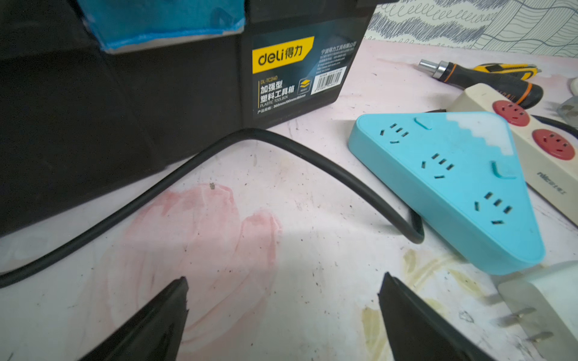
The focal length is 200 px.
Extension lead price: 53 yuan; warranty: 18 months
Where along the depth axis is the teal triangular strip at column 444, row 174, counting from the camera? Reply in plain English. Estimated at 15.6 centimetres.
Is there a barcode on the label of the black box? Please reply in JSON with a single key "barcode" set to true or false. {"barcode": true}
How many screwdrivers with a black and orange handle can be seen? There is one.
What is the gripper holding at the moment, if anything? Nothing
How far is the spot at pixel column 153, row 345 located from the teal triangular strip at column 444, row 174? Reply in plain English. Straight line: 19.8 centimetres.
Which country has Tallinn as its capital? Estonia
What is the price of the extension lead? 53 yuan
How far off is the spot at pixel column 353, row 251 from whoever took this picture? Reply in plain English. It's 15.6 centimetres away.
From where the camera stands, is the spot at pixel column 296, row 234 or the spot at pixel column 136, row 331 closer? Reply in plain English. The spot at pixel column 136, row 331 is nearer.
